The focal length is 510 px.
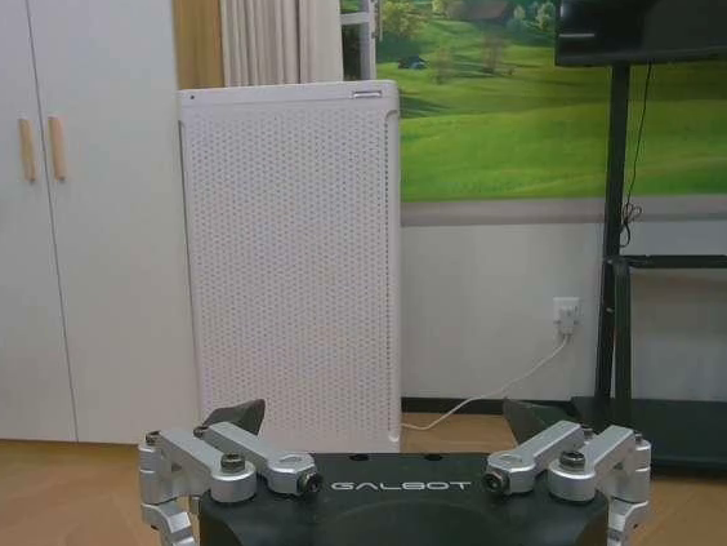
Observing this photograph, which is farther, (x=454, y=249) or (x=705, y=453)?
(x=454, y=249)

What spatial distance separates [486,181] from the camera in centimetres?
176.0

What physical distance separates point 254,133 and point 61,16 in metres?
0.621

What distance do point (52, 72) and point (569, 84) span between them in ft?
5.082

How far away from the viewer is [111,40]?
1341 mm

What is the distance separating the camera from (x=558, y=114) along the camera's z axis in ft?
5.594

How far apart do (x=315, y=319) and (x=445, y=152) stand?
80.2cm

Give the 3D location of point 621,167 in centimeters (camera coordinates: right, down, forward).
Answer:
(80.2, -32.7, 158.6)

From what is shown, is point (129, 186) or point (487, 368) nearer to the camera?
point (129, 186)

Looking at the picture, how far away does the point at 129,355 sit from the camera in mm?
1441

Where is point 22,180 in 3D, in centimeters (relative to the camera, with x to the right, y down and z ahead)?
(-95.4, -25.9, 141.0)

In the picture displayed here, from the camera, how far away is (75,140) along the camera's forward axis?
138.1 centimetres

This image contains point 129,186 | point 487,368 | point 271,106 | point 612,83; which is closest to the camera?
point 271,106

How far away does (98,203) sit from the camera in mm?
1396

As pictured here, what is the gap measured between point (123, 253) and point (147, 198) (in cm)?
17.3

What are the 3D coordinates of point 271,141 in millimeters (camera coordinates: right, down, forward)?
(-231, -328, 1283)

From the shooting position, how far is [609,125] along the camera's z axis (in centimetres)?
159.9

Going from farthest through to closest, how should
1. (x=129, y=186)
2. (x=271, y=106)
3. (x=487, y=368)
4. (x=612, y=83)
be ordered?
(x=487, y=368)
(x=612, y=83)
(x=129, y=186)
(x=271, y=106)

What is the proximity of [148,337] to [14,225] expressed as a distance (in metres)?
0.498

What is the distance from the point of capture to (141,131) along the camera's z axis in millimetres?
1358

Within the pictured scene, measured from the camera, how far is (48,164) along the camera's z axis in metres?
1.397

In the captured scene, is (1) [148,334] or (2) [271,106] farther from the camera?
(1) [148,334]

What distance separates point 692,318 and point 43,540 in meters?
2.031
